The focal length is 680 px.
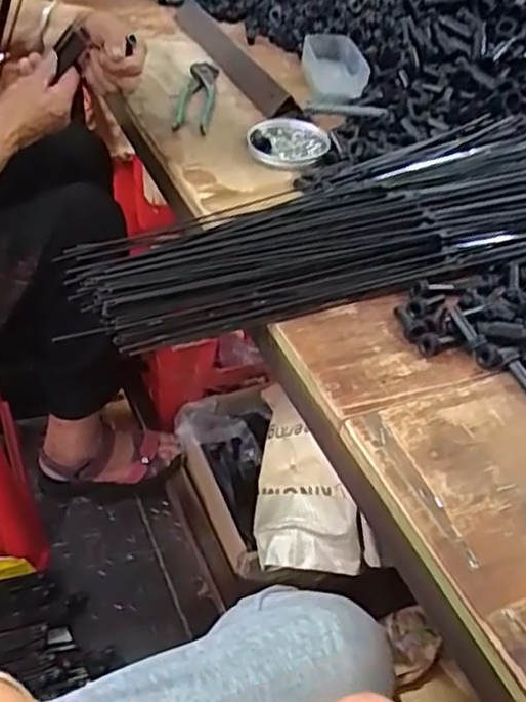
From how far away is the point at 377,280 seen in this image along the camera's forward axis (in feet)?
2.039

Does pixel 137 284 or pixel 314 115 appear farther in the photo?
pixel 314 115

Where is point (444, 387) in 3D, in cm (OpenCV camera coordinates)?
(13.9, 3.2, 55.1)

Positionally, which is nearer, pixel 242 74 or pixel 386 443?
pixel 386 443

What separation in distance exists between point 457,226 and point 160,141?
33.1 cm

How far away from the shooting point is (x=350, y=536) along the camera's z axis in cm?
89.2

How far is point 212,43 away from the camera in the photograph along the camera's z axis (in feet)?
3.059

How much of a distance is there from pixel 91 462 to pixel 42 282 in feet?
1.161

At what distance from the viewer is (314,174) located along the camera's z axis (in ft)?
2.423

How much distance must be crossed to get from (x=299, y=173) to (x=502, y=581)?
1.531 ft

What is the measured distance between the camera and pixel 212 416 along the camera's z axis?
1163 millimetres

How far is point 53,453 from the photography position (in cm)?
100.3

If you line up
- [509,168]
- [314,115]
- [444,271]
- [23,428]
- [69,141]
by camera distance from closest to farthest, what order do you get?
1. [444,271]
2. [509,168]
3. [314,115]
4. [69,141]
5. [23,428]

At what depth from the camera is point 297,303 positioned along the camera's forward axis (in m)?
0.593

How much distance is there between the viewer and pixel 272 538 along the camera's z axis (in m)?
0.927

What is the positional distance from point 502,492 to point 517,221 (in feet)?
0.955

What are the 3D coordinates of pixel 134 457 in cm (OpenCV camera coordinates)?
(-21.0, 17.5, 107.7)

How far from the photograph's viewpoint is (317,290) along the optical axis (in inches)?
23.84

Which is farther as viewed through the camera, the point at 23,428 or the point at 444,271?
the point at 23,428

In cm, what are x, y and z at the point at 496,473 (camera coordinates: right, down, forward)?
(16.1, 8.9, 49.5)

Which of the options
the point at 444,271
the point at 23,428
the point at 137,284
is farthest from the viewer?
the point at 23,428

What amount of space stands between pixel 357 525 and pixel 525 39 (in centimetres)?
63.5

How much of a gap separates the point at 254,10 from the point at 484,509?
0.823 meters
